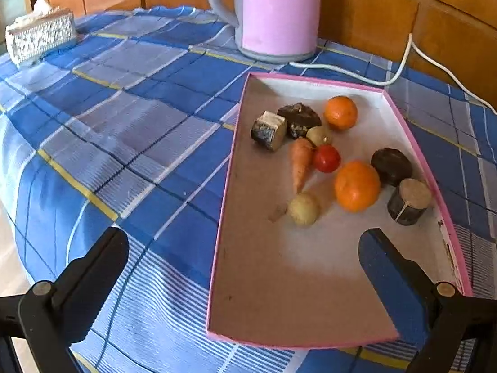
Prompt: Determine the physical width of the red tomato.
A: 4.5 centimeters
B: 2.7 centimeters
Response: B

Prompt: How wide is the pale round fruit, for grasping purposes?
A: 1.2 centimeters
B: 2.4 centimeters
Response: B

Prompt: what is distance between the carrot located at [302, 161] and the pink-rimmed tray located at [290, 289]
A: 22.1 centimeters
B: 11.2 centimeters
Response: B

